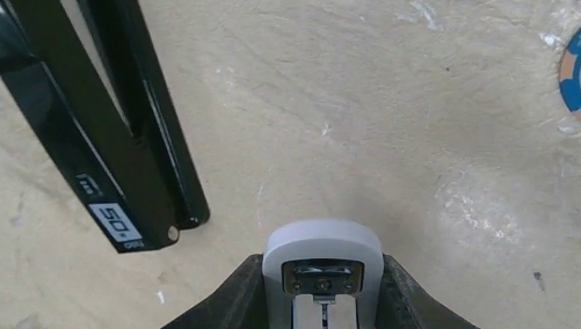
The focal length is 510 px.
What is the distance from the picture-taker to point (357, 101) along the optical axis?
7.33 inches

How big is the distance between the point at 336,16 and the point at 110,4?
0.290 feet

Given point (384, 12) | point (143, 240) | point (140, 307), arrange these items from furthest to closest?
point (140, 307) → point (143, 240) → point (384, 12)

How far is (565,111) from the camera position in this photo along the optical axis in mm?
161

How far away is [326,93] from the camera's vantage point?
0.190 metres

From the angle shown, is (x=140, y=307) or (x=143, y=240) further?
(x=140, y=307)

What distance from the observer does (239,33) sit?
194 millimetres

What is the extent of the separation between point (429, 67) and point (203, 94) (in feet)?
0.296

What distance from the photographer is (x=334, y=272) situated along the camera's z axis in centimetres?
12.5

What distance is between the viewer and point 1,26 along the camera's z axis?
6.32 inches

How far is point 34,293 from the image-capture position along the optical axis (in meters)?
0.295

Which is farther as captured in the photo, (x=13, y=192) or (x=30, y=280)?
(x=30, y=280)

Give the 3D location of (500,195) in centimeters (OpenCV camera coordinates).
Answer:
(7.7, 1.1, 17.8)

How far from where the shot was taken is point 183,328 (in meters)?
0.090

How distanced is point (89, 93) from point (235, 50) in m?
0.055

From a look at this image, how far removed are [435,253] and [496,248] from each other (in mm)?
24

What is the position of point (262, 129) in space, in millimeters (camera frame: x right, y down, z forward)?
(-11, -14, 205)

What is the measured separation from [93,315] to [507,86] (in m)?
0.244

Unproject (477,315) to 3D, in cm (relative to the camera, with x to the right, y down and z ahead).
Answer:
(7.7, 6.2, 19.8)

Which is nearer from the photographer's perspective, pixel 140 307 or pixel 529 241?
pixel 529 241

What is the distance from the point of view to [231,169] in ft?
0.711

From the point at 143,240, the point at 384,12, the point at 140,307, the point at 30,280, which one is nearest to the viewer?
the point at 384,12
